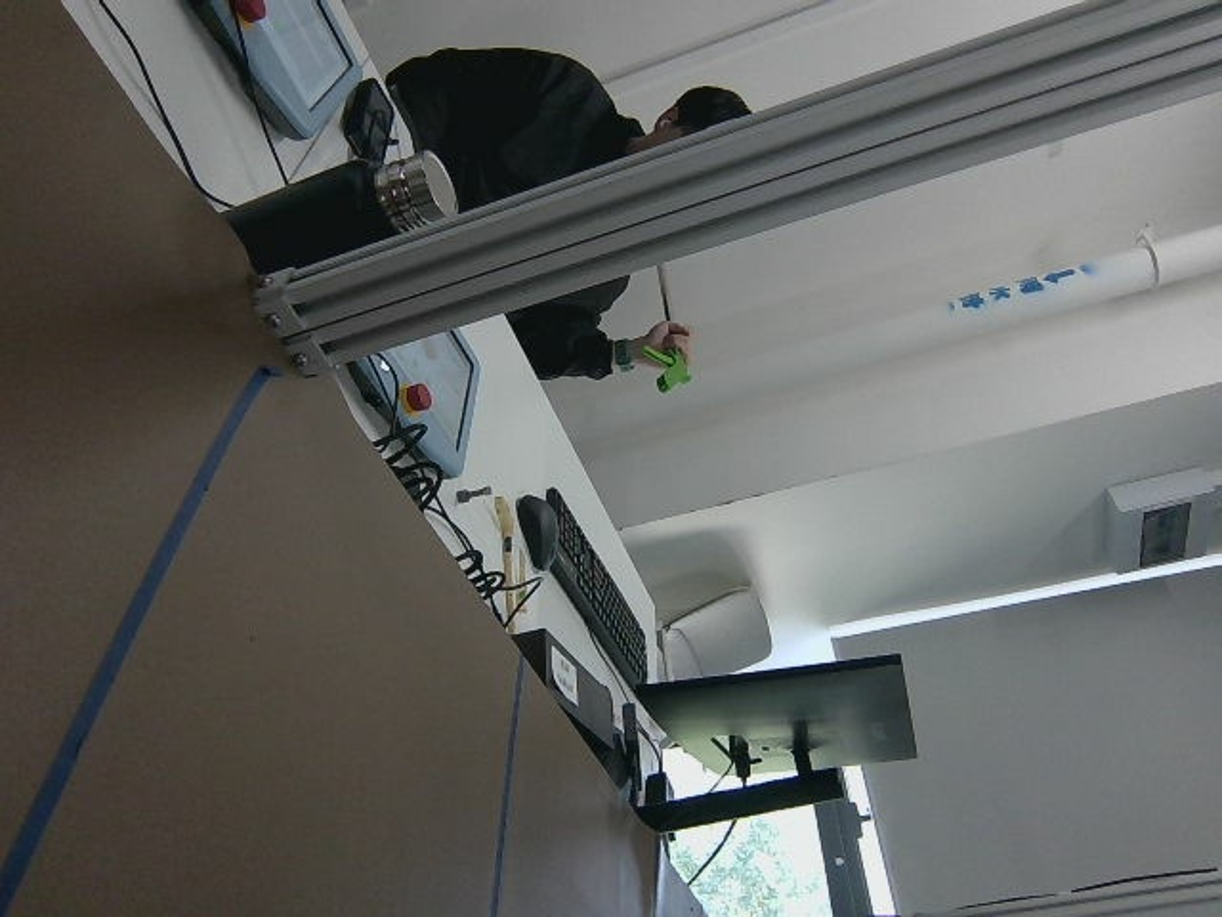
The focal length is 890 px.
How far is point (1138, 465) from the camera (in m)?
2.382
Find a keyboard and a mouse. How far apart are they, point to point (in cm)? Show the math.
Keyboard: at (579, 572), depth ≈ 138.4 cm
Mouse: at (537, 516), depth ≈ 123.4 cm
Gap in the image plane ≈ 10.9 cm
Depth gap = 138.4 - 123.4 = 15.0 cm
Total distance = √(gap in the image plane² + depth gap²) = √(10.9² + 15.0²) = 18.5 cm
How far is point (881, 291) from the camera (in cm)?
276.5
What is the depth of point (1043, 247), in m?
2.700
